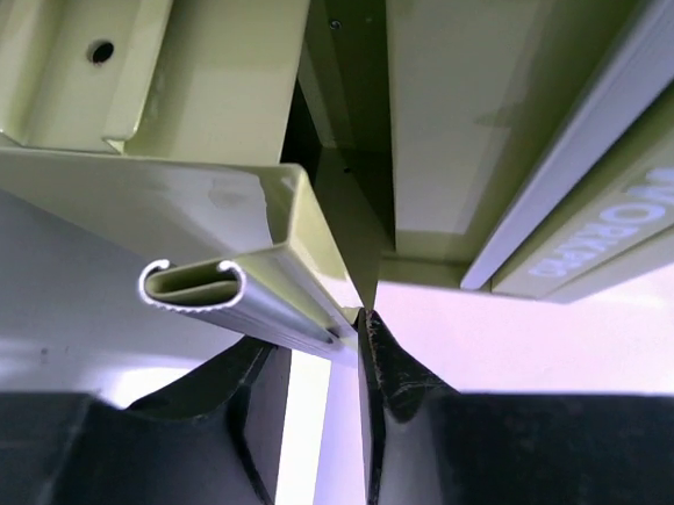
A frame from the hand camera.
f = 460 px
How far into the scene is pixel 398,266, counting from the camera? Depth: 0.297 meters.
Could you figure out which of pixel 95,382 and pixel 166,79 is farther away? Pixel 95,382 is deeper.
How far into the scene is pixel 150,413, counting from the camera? The camera is 0.067 meters from pixel 150,413.
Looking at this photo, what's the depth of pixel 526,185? 0.136 meters from the camera.
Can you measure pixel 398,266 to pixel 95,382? It's about 0.195 meters.
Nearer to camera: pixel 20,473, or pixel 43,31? That would be pixel 20,473.
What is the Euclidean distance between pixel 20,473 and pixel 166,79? About 0.057 meters.
